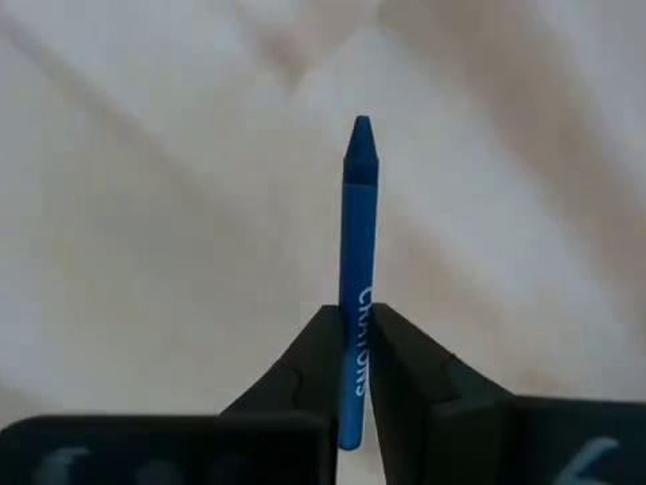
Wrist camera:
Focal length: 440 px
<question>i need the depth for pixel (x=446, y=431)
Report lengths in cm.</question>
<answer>The depth is 6.3 centimeters.</answer>
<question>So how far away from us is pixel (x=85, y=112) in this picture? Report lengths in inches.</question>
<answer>4.9 inches or so.</answer>
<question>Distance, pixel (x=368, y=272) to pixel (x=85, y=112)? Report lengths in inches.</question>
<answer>Close to 3.8 inches.</answer>
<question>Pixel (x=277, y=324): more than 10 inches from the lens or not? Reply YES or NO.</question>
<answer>NO</answer>
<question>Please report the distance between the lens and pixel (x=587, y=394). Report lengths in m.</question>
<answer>Roughly 0.213 meters from the viewpoint.</answer>
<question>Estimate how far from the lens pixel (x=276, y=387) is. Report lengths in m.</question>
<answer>Roughly 0.064 meters.</answer>
